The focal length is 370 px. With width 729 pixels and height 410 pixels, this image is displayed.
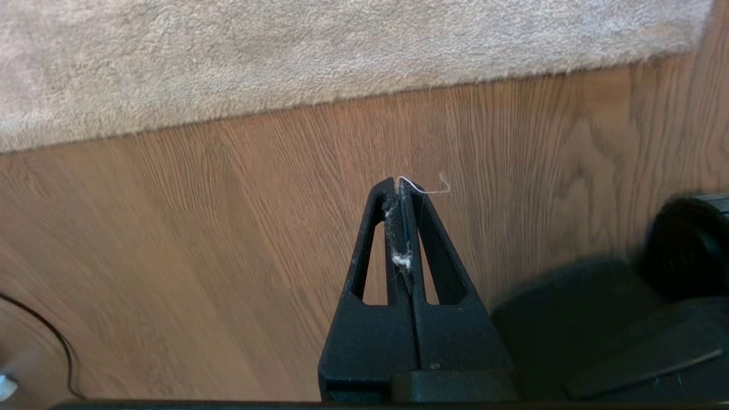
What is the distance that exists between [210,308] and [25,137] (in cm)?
34.3

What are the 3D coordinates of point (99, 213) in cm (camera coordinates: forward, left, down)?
(51.7, 37.5, 0.9)

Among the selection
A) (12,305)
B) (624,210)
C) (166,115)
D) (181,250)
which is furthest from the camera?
(12,305)

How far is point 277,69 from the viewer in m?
0.375

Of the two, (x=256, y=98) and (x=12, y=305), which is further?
(x=12, y=305)

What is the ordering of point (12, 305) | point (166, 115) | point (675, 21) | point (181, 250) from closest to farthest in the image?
point (675, 21) → point (166, 115) → point (181, 250) → point (12, 305)

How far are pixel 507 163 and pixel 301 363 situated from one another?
52.0 cm

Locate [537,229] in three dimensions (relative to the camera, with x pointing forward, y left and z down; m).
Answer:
(0.486, -0.227, 0.028)

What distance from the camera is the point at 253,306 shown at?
60.7 centimetres

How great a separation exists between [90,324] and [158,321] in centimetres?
13.8

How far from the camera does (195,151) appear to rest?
448 mm

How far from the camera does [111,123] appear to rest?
1.402ft

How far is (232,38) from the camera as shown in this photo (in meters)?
0.361

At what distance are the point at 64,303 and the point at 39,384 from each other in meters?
0.345

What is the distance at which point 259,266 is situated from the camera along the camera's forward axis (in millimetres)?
554

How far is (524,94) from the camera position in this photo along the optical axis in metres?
0.385

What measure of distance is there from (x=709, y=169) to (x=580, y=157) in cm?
15.4

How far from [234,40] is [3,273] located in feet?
1.954

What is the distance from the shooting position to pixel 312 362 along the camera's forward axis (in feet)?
2.270

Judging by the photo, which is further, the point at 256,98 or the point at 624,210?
the point at 624,210

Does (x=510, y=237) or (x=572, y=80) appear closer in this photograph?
(x=572, y=80)

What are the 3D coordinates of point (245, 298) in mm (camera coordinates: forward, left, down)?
(597, 194, 146)

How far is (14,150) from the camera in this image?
0.456 metres
